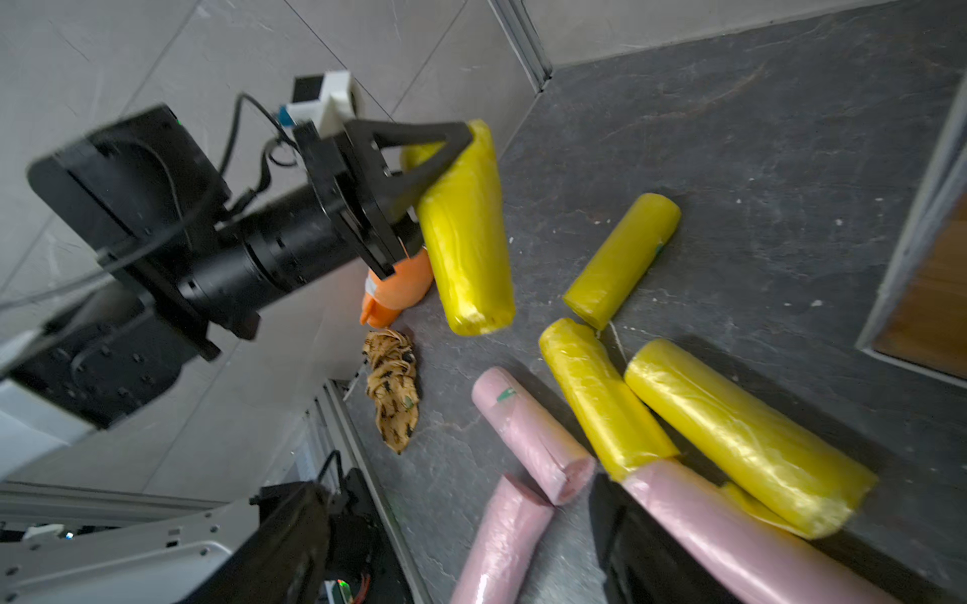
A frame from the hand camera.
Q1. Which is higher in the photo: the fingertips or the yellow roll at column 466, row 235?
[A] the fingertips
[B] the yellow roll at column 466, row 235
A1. B

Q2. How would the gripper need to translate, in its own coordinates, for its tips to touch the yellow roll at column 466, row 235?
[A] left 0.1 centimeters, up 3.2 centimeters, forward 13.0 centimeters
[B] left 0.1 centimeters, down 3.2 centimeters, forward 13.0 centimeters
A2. A

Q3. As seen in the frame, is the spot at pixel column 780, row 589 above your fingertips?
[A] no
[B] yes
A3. A

